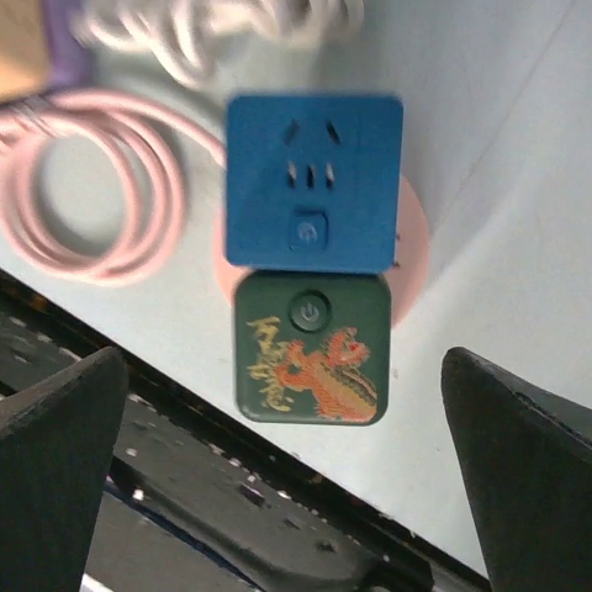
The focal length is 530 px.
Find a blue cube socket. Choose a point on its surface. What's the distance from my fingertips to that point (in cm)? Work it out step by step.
Where the fingertips would meet: pixel (281, 360), depth ≈ 14.9 cm
Blue cube socket: pixel (313, 144), depth ≈ 17.6 cm
Forward = object depth - fingertip depth = 17.6 - 14.9 = 2.7 cm
Right of the fingertips ≈ 1.0 cm
Down from the fingertips ≈ -6.8 cm
Total distance = √(forward² + right² + down²) = √(2.7² + 1.0² + (-6.8)²) = 7.4 cm
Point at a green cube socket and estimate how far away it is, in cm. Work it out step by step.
Position in the image: (311, 317)
Opposite edges: (234, 346), (388, 350)
Span in pixels = √((388 - 234)² + (350 - 346)²) = 154 px
Physical span ≈ 5.5 cm
Depth = focal length × physical span / span in pixels = 530 × 5.5 / 154 = 18.9 cm
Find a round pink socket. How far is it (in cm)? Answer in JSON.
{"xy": [408, 271], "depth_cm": 26.8}
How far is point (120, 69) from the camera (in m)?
0.27
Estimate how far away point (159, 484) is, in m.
0.31
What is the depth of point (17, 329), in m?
0.30
